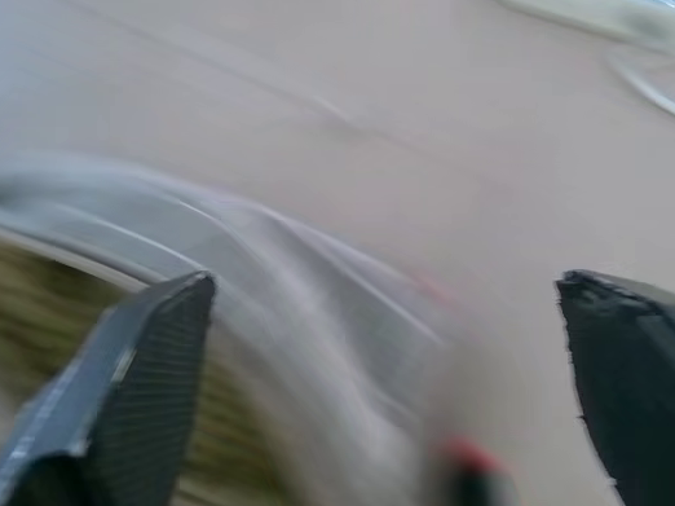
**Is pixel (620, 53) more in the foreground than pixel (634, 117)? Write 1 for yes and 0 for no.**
0

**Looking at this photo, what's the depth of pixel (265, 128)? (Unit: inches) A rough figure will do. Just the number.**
11

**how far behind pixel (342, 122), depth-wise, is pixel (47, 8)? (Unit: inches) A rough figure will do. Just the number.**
2

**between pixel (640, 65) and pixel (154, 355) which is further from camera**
pixel (640, 65)

